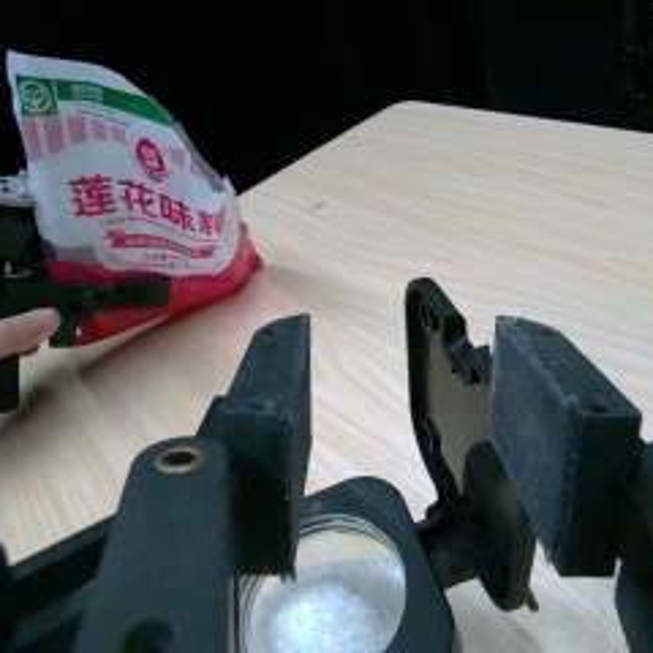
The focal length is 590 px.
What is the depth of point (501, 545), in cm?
14.9
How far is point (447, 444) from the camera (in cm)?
18.2
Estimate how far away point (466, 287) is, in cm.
40.9
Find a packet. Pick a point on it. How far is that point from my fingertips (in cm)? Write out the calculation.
Where the fingertips would meet: at (399, 360), depth ≈ 11.2 cm
Packet: at (134, 208), depth ≈ 37.6 cm
Forward = object depth - fingertip depth = 37.6 - 11.2 = 26.4 cm
Right of the fingertips ≈ -14.8 cm
Down from the fingertips ≈ -8.2 cm
Straight-line distance = √(forward² + right² + down²) = √(26.4² + (-14.8)² + (-8.2)²) = 31.4 cm
